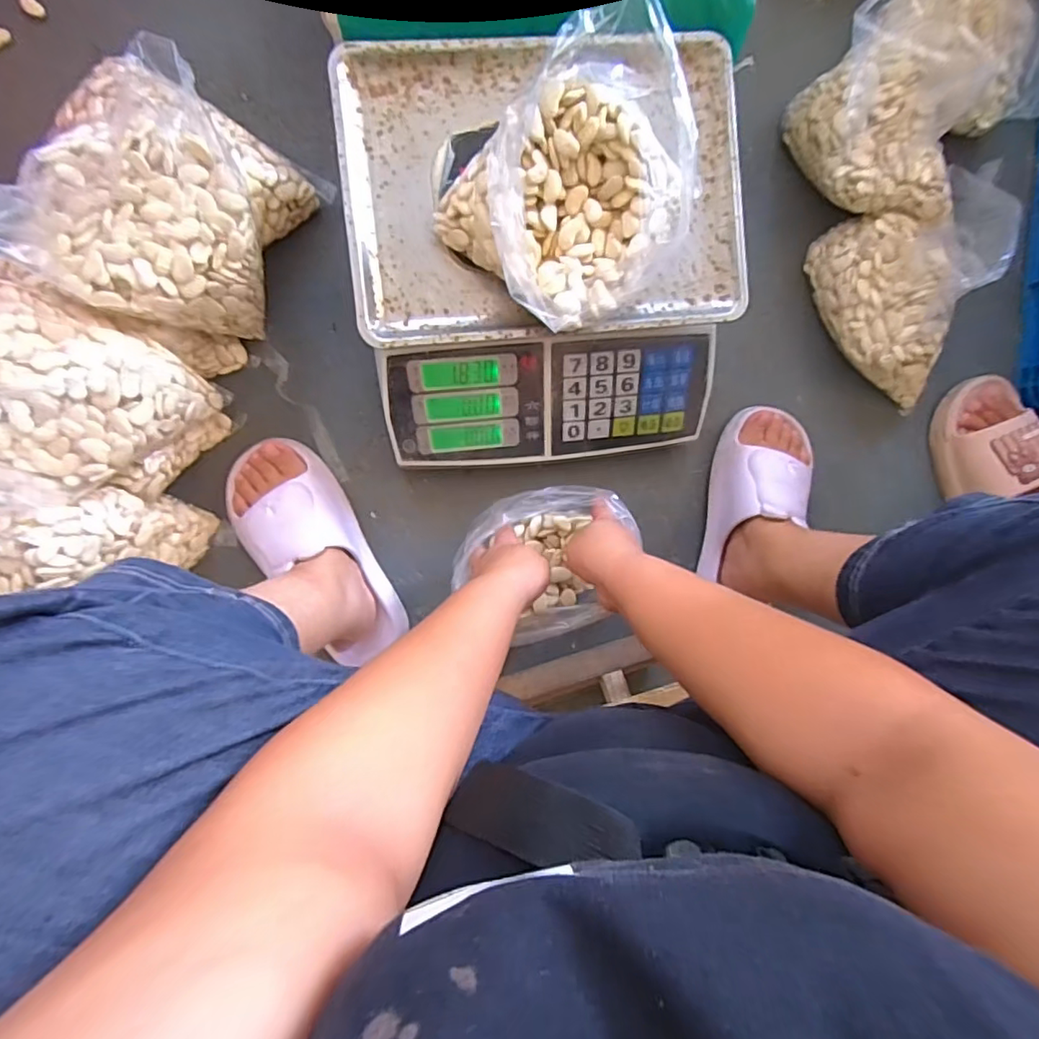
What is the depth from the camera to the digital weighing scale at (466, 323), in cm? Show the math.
Edges: (536, 37), (536, 462)
Real size across the line of sight ≈ 40.4 cm
Size in the image = 462 − 37 = 425 px
Focal length ≈ 580 px
Depth = focal length × real size / size in the image = 580 × 40.4 / 425 = 55.1 cm
